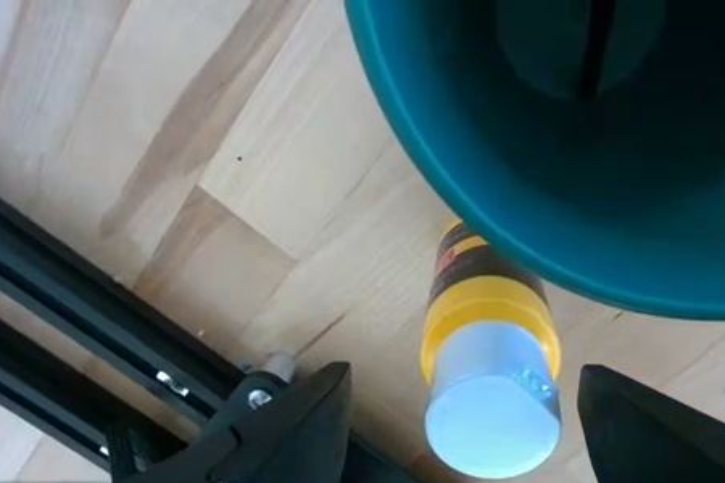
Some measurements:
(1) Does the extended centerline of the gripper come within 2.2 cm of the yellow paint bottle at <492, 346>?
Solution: Yep
